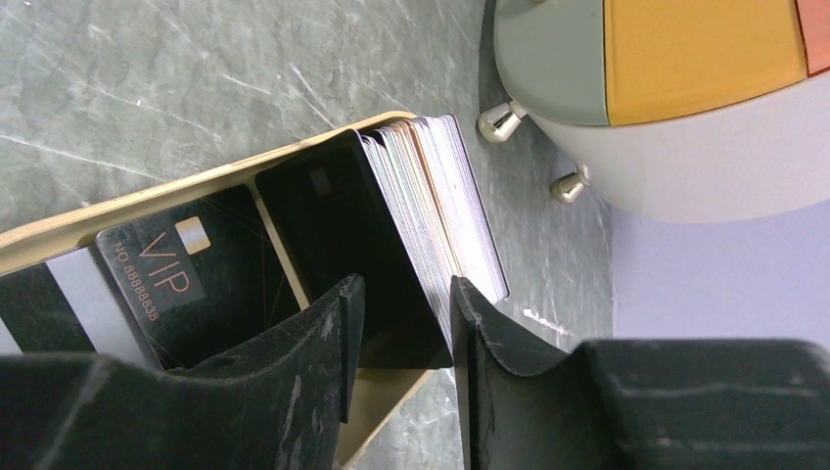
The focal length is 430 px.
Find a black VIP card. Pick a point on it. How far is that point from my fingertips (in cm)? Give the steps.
Where the fingertips would meet: pixel (406, 286), depth ≈ 14.9 cm
Black VIP card: pixel (191, 259), depth ≈ 13.9 cm
Forward = object depth − fingertip depth = 13.9 − 14.9 = -1.0 cm
Right of the fingertips ≈ -7.0 cm
Down from the fingertips ≈ -1.0 cm
Distance = √(forward² + right² + down²) = √((-1.0)² + (-7.0)² + (-1.0)²) = 7.1 cm
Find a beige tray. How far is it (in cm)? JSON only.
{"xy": [70, 225], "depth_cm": 9.5}
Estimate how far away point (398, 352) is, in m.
0.158
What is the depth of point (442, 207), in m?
0.163
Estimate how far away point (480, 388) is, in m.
0.079
